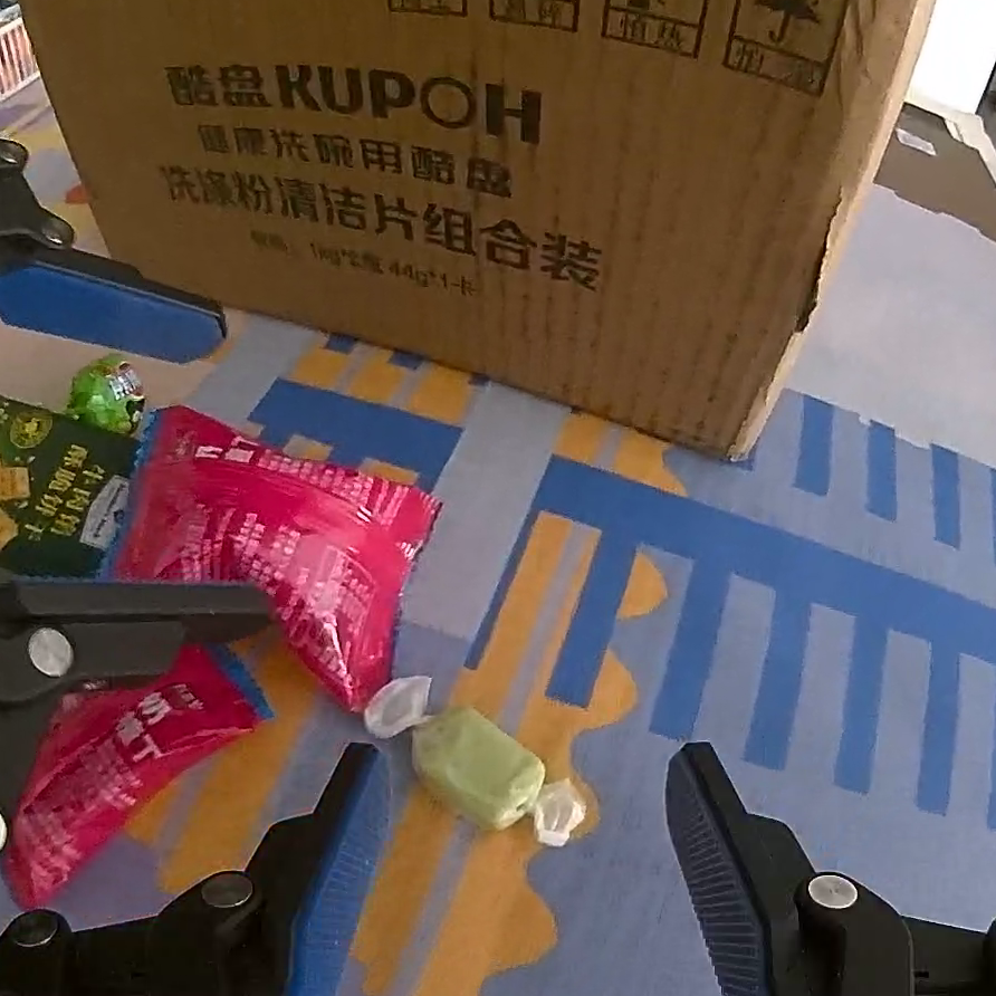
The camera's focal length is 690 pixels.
With the gripper camera view in mind, would the pale green candy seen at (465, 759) be narrower than 0.81 cm?
nope

Locate the large cardboard box seen at (546, 104) first; is the green cracker packet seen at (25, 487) on its left or right side in the image?
left

What horizontal direction, left or right, takes the green cracker packet to the pale green candy in this picture?
right

